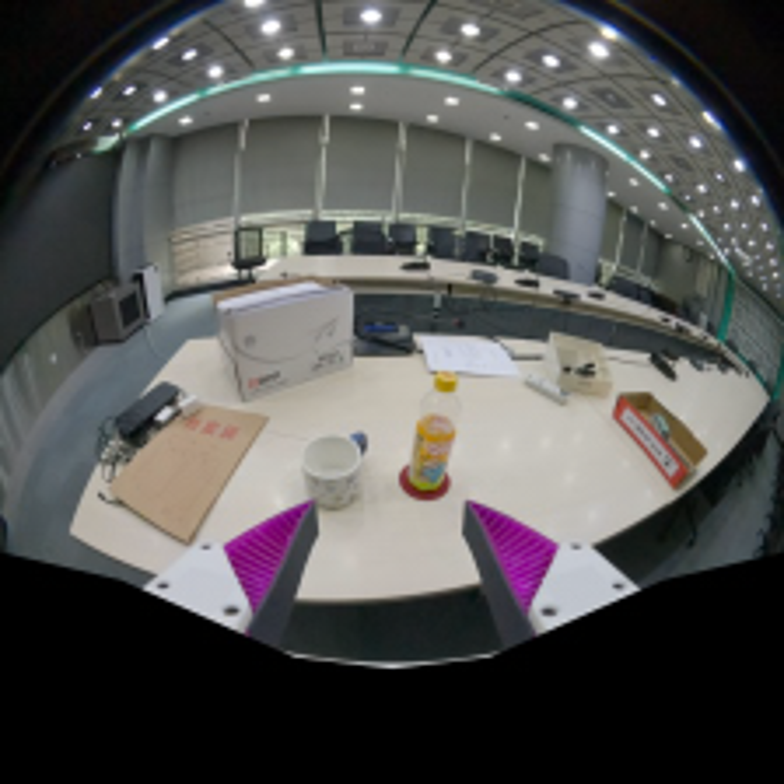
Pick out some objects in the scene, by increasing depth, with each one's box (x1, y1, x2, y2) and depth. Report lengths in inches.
orange juice bottle: [410, 371, 462, 490]; 16.5 in
brown paper envelope: [112, 406, 270, 542]; 17.3 in
white mug: [301, 434, 368, 511]; 20.1 in
white cardboard box: [217, 284, 354, 402]; 25.1 in
white paper sheet: [420, 336, 522, 378]; 37.1 in
black office chair: [609, 276, 637, 301]; 124.4 in
black office chair: [536, 252, 570, 280]; 128.5 in
black office chair: [231, 228, 266, 280]; 147.0 in
black office chair: [304, 220, 343, 256]; 169.5 in
black office chair: [350, 220, 392, 256]; 178.4 in
black office chair: [388, 224, 416, 256]; 193.6 in
black office chair: [427, 228, 455, 259]; 194.7 in
black office chair: [462, 231, 490, 262]; 203.2 in
black office chair: [494, 234, 514, 266]; 216.8 in
black office chair: [518, 242, 539, 270]; 229.0 in

